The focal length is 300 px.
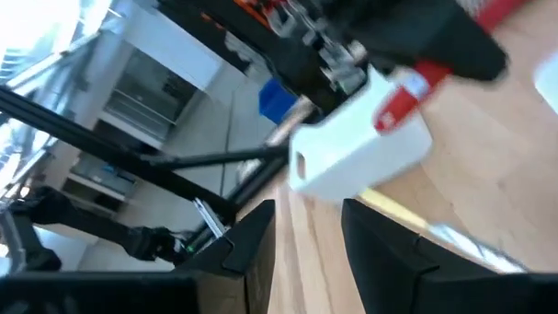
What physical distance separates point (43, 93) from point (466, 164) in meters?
5.471

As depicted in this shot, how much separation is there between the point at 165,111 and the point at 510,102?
5.590 m

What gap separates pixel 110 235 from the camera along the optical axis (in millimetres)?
765

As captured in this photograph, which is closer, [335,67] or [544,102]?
[544,102]

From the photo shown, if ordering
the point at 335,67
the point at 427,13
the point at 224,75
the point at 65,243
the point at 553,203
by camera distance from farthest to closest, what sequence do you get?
the point at 224,75, the point at 65,243, the point at 335,67, the point at 553,203, the point at 427,13

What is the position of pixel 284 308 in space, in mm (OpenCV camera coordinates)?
(8, 233, 451)

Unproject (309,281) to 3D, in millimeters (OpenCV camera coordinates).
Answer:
(45, 185, 438)

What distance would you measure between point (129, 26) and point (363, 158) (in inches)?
212.67

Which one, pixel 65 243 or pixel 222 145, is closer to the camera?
pixel 222 145

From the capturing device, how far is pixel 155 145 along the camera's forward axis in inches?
214.75

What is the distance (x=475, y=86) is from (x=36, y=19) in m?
5.061

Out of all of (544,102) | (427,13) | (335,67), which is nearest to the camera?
(427,13)

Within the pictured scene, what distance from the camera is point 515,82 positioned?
333 mm

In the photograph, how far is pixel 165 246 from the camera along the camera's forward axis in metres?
0.835

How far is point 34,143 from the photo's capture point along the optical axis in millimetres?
4579

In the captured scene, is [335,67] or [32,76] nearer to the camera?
[335,67]

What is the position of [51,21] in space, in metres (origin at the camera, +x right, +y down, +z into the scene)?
(-3.060, -1.813, 3.954)

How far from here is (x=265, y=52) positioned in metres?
0.515

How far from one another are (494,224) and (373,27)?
235mm

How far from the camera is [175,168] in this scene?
0.646m

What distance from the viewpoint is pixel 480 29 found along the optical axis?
0.147 meters

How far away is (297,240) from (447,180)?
0.864ft

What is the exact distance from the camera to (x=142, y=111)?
526.4 centimetres
